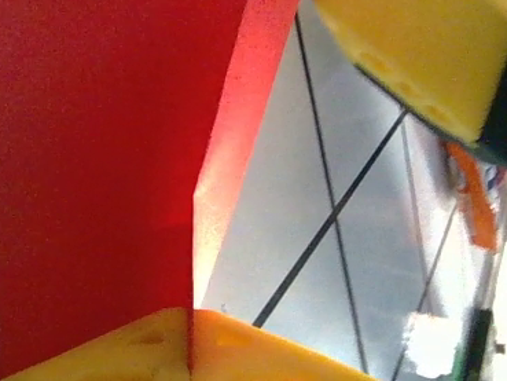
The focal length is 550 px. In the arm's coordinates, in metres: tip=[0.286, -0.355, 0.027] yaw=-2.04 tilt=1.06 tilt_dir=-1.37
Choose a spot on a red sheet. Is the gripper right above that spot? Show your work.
Red sheet: at (89, 36)
Where the gripper would land: (127, 327)
Offset right in the picture ~ -0.009 m
Offset up in the picture ~ 0.054 m
Picture right, in the arm's axes = (cos(yaw), sin(yaw)) = (cos(-2.04), sin(-2.04)) = (-0.452, -0.892)
Picture up, in the arm's axes = (-sin(yaw), cos(yaw)) = (0.892, -0.452)
Move = offset right * picture right + offset up * picture up = -0.009 * (-0.452, -0.892) + 0.054 * (0.892, -0.452) = (0.052, -0.016) m
Target = tip + move = (0.286, -0.355) + (0.052, -0.016) = (0.338, -0.371) m
Length of the move = sqrt(0.052**2 + (-0.016)**2) = 0.054 m
Lined up (within 0.02 m)? 0.054 >= 0.02, so no
